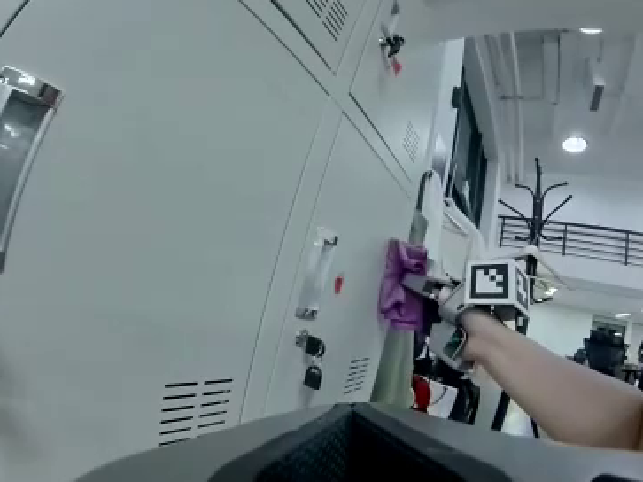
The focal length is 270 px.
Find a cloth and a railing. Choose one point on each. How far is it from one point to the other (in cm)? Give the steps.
Cloth: pixel (402, 305), depth ≈ 45.2 cm
Railing: pixel (574, 240), depth ≈ 505.8 cm
Offset across the image ≈ 514.1 cm
Depth offset = 505.8 − 45.2 = 460.6 cm
Straight-line distance = √(offset across the image² + depth offset²) = √(514.1² + 460.6²) = 690.3 cm
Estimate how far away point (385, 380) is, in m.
0.94
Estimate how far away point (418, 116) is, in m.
0.50
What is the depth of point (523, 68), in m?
3.26
